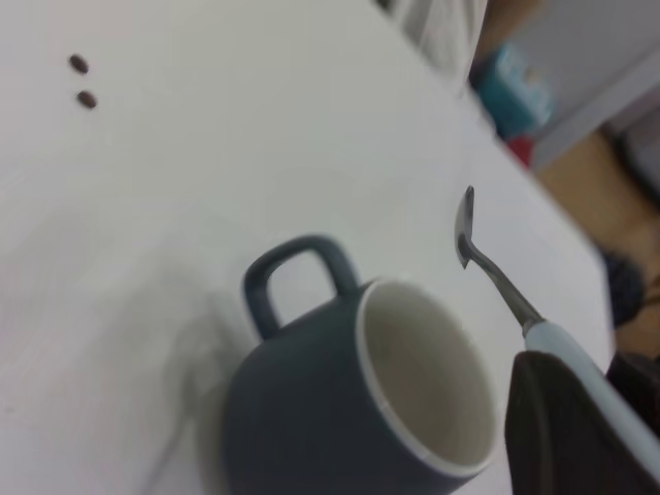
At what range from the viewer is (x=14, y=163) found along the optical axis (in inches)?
11.22

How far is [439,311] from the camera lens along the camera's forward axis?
27.8 cm

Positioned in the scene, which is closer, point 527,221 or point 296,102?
point 296,102

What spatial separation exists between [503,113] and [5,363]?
1.427m

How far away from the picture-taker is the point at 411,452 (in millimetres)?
222

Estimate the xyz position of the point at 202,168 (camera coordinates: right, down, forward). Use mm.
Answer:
(-79, -51, 372)

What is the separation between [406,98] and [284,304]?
0.376m

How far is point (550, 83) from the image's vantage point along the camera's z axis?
5.112ft

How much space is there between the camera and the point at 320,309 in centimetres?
25.3

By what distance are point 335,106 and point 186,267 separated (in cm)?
26.6

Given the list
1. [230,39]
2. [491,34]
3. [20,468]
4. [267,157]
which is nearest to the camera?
[20,468]

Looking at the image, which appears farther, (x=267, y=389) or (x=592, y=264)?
(x=592, y=264)

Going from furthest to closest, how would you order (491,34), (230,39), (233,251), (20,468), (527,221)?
(491,34) > (527,221) > (230,39) > (233,251) > (20,468)

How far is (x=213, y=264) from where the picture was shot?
33.4 centimetres

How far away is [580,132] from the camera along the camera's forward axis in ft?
5.258

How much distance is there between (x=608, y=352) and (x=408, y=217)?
0.997ft

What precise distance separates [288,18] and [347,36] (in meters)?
0.092

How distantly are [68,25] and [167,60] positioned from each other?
6.3cm

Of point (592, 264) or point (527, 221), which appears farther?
point (592, 264)

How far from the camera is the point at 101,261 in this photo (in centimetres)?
28.7

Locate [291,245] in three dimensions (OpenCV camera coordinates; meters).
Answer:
(-0.020, -0.004, 0.272)

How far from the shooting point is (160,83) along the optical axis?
1.276 feet

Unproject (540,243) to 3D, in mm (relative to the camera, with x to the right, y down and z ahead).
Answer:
(227, -12, 707)
